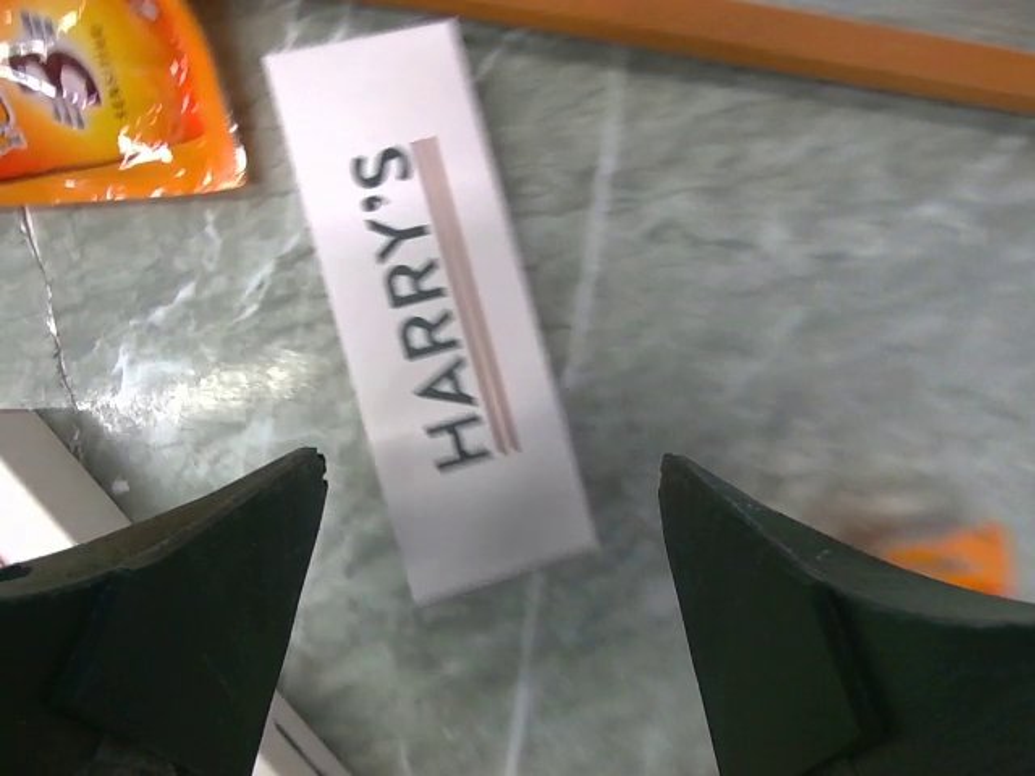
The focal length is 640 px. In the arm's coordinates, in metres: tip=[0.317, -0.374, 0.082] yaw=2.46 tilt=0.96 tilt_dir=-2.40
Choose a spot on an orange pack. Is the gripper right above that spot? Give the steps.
Orange pack: pixel (114, 109)
Where the gripper would land: (470, 460)
Error right in the picture ~ -0.105 m
Error up in the picture ~ 0.101 m
Picture right, in the arm's axes = (cos(yaw), sin(yaw)) = (cos(2.46), sin(2.46)) = (-0.777, 0.630)
Picture up, in the arm's axes = (-sin(yaw), cos(yaw)) = (-0.630, -0.777)
Move = error right * picture right + error up * picture up = -0.105 * (-0.777, 0.630) + 0.101 * (-0.630, -0.777) = (0.018, -0.145) m
New position = tip + move = (0.317, -0.374) + (0.018, -0.145) = (0.335, -0.519) m
Length of the move = sqrt(0.018**2 + (-0.145)**2) = 0.146 m
Lined up (within 0.02 m)? 0.146 >= 0.02, so no
